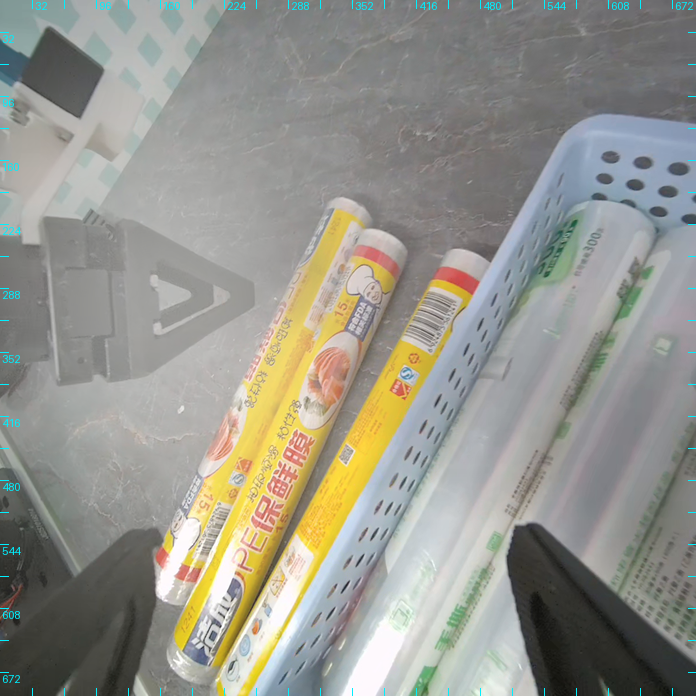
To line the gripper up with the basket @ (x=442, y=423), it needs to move 64 mm right.
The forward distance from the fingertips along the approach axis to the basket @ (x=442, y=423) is 118 mm.
